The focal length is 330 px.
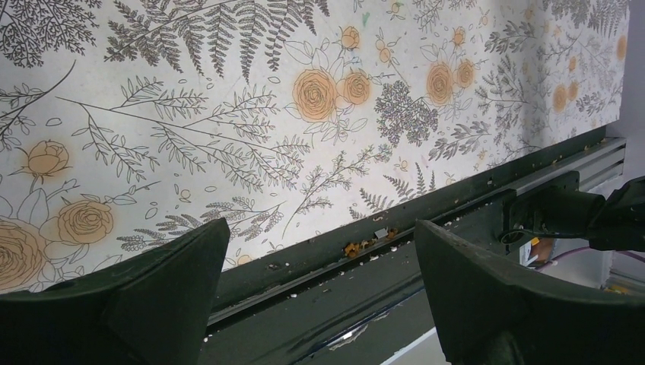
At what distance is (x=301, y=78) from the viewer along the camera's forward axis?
0.811ft

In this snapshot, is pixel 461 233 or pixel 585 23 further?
pixel 585 23

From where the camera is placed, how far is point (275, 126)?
0.242 meters

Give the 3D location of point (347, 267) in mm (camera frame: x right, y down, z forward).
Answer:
(22, 75, 304)

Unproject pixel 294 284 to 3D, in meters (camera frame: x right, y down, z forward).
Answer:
(-0.025, 0.085, 0.284)

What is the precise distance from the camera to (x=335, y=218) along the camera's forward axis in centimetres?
28.4

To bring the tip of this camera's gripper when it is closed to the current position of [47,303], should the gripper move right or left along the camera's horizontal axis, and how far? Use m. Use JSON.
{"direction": "left", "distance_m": 0.043}

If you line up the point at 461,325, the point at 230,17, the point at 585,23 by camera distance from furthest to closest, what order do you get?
the point at 585,23 > the point at 230,17 > the point at 461,325

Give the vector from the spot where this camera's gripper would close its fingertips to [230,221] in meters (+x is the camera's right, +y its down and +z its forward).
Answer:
(-0.065, 0.007, 0.085)

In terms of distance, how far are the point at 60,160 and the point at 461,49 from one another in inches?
13.91

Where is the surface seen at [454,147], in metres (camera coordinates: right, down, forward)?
(0.142, -0.041, 0.355)

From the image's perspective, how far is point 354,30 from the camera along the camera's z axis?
265mm

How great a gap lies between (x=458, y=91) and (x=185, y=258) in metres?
0.328

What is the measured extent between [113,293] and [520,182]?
0.505 meters

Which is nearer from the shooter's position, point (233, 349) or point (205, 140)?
point (205, 140)

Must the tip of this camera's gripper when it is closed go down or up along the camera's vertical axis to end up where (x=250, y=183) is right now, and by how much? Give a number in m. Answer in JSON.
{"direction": "up", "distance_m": 0.020}

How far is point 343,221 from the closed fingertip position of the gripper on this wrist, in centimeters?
14.1

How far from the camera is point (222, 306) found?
255 millimetres

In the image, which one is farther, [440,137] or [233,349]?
[440,137]

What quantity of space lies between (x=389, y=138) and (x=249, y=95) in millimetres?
136

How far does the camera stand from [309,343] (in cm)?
28.8

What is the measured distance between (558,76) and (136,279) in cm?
56.0

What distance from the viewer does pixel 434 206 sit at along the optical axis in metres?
0.377

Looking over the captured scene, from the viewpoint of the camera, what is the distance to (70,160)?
0.181 meters

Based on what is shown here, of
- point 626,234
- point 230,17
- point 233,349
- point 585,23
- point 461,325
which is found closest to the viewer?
point 461,325

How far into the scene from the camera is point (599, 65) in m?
0.517

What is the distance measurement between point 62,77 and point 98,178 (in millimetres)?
56
